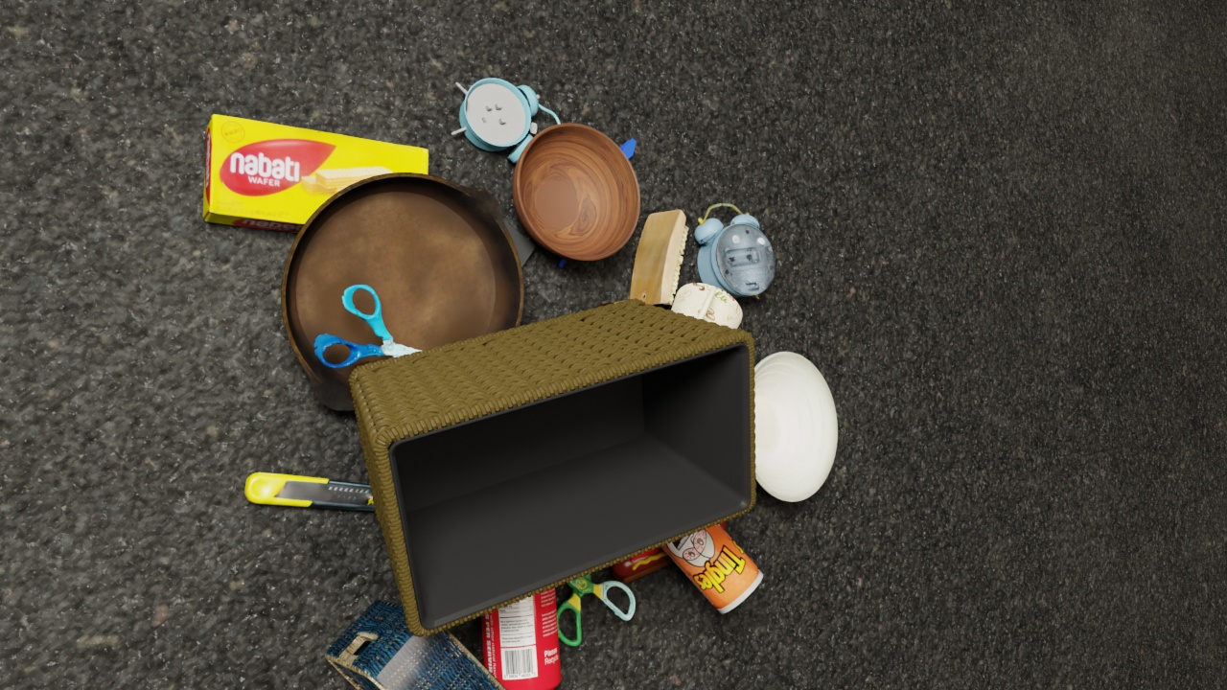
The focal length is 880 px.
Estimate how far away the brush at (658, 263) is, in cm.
101.6
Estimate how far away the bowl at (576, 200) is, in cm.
95.1
